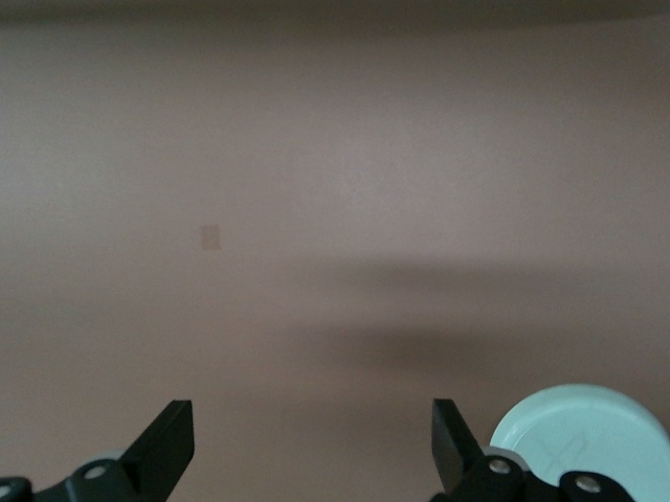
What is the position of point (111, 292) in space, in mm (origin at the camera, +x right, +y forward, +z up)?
(-287, 510, -47)

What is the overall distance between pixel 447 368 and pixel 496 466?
0.356m

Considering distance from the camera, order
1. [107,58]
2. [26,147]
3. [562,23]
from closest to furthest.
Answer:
[562,23], [107,58], [26,147]

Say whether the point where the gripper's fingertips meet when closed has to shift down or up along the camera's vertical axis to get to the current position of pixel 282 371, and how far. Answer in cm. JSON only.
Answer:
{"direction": "down", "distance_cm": 7.6}

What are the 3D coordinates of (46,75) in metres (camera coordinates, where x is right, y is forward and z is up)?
(-0.357, 0.492, 0.220)

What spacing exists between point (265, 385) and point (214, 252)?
17.0 centimetres

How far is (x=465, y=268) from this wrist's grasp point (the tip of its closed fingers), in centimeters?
30.4

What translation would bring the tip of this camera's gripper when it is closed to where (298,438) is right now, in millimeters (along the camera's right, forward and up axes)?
(-37, 322, -158)

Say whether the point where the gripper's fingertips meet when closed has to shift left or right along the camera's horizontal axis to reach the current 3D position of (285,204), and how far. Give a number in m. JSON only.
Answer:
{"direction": "left", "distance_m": 0.049}

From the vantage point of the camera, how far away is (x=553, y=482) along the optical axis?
0.415 m

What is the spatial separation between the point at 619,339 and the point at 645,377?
46 mm

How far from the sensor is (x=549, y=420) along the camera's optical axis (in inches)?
16.22

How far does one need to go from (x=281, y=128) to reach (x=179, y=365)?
1.033 feet

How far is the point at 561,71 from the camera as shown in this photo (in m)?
0.389

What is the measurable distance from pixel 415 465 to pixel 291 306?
0.759 ft

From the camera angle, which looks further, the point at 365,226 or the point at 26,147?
the point at 26,147

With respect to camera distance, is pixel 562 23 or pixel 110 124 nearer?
pixel 562 23

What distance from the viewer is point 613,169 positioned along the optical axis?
0.390 m

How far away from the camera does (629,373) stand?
0.409 meters

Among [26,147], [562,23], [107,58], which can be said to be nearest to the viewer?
[562,23]

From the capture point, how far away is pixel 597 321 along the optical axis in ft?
1.342

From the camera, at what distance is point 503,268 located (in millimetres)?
420

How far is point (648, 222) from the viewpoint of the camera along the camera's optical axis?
15.36 inches

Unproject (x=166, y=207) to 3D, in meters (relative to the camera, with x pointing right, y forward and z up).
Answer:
(-0.204, 0.483, 0.057)

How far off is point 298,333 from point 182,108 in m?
0.292

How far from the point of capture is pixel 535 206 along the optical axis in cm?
40.7
